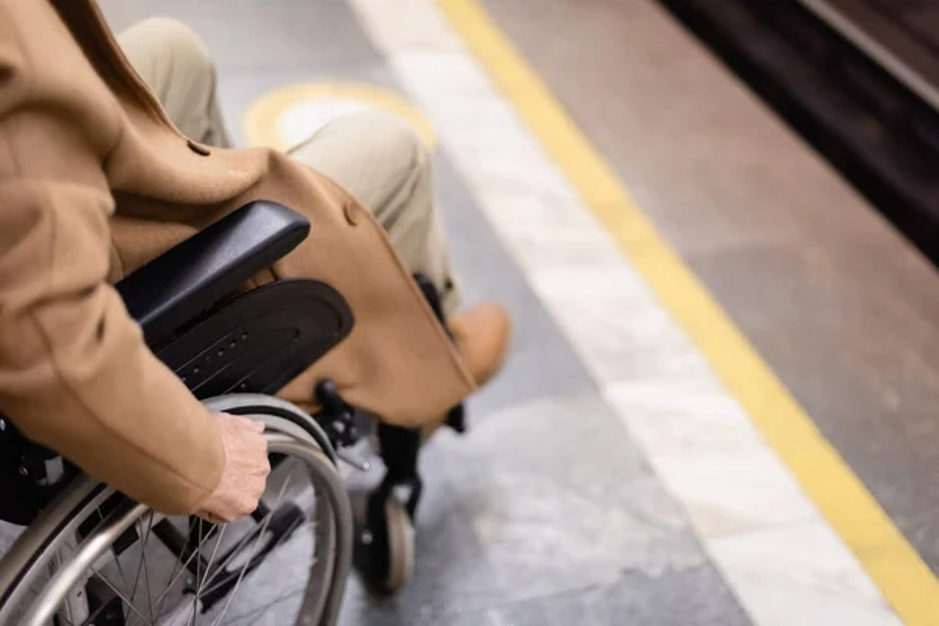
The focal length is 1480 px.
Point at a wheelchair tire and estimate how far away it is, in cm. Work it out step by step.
Location: (385, 546)
Opposite edges: (384, 595), (388, 498)
Size in the image = sqrt((388 - 384)^2 + (595 - 498)^2) = 97 px
Real size ≈ 13.6 cm
Depth = focal length * real size / size in the image = 1480 * 13.6 / 97 = 207.5 cm
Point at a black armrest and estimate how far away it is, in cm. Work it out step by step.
Location: (210, 266)
Opposite edges: (130, 313), (298, 213)
Size in the image = sqrt((298 - 130)^2 + (313 - 213)^2) = 196 px
Real size ≈ 20.2 cm
Depth = focal length * real size / size in the image = 1480 * 20.2 / 196 = 152.5 cm
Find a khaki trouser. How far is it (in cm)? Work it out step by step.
Location: (330, 151)
Opposite edges: (121, 35), (456, 285)
Size in the image = sqrt((456 - 121)^2 + (285 - 35)^2) = 418 px
Real size ≈ 53.8 cm
Depth = focal length * real size / size in the image = 1480 * 53.8 / 418 = 190.5 cm
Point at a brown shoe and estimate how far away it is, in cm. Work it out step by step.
Location: (482, 338)
Opposite edges: (482, 304), (482, 385)
Size in the image = 385 - 304 = 81 px
Real size ≈ 12.0 cm
Depth = focal length * real size / size in the image = 1480 * 12.0 / 81 = 219.3 cm
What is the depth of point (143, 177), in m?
1.494
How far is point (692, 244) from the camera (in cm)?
280.2
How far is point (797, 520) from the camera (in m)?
2.272
